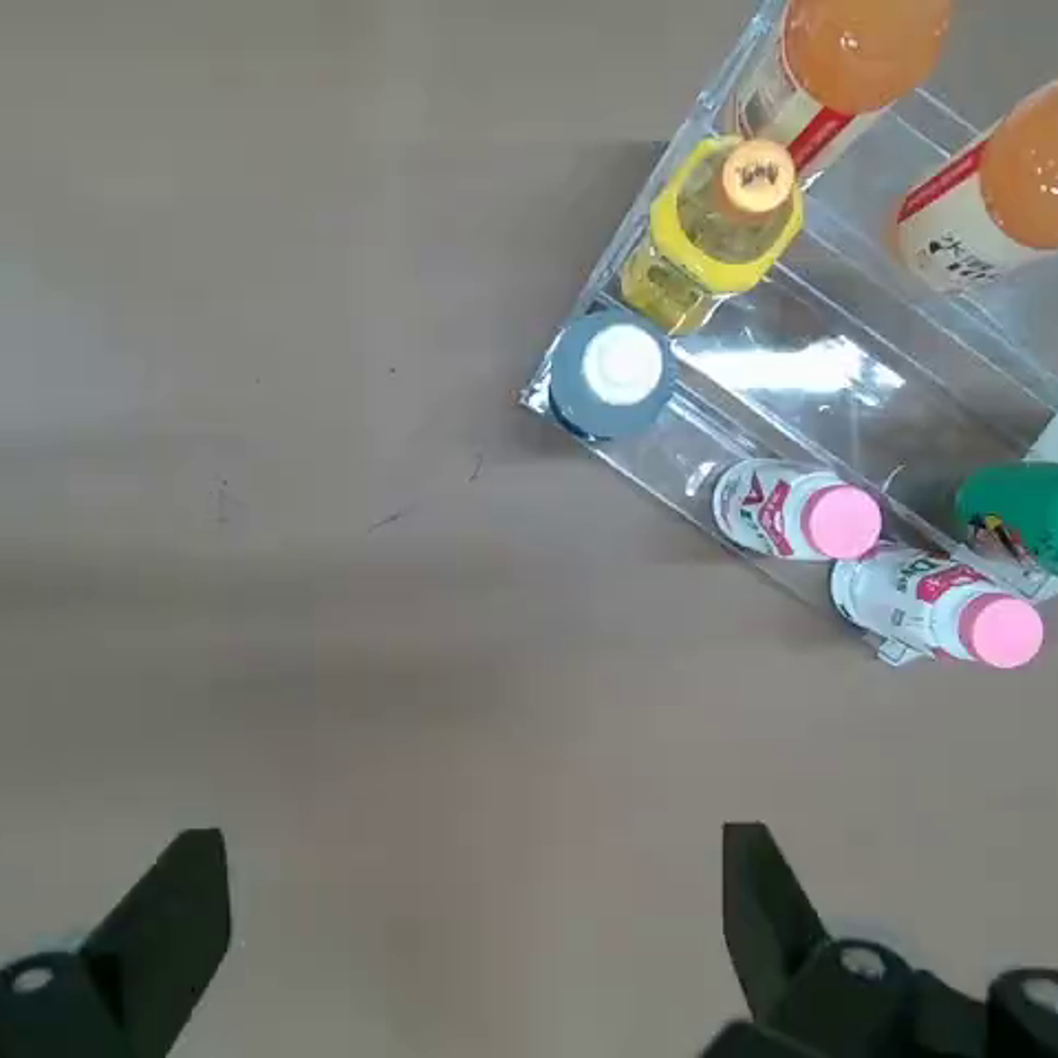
[request] Hey, how wide's the tan cap, in centimeters?
[reply] 2.8 centimeters
[request] How far away does the tan cap sit from the point where this was shot, in centimeters?
[reply] 33.0 centimeters
